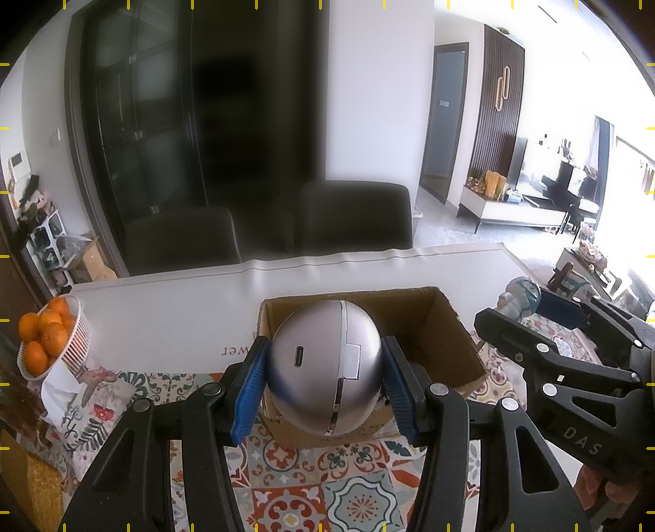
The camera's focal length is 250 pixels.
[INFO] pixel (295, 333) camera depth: 4.1in
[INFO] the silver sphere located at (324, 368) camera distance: 3.7in
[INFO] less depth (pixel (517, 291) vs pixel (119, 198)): pixel (517, 291)
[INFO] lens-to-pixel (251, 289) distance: 21.1in
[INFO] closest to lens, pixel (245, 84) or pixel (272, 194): pixel (272, 194)
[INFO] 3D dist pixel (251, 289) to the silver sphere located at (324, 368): 18.5in
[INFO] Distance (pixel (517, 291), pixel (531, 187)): 146.6in
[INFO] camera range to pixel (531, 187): 93.7in
